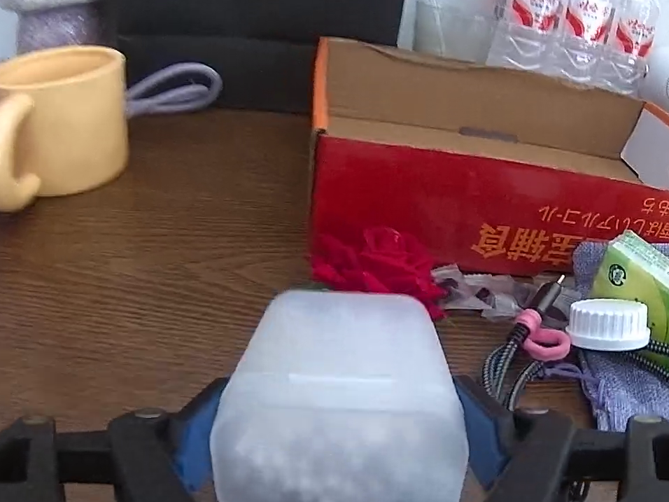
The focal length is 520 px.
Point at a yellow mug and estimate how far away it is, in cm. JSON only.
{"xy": [67, 127], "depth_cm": 27.7}
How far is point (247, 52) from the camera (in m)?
0.430
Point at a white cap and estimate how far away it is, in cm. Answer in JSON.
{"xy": [606, 326], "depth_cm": 20.7}
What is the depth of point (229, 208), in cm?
30.8
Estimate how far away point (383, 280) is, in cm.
22.2
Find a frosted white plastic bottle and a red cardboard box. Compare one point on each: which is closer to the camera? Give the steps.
Frosted white plastic bottle: pixel (340, 407), depth ≈ 10.7 cm
Red cardboard box: pixel (522, 211), depth ≈ 25.9 cm
Compare the depths: 10.7 < 25.9
Closer to the camera: frosted white plastic bottle
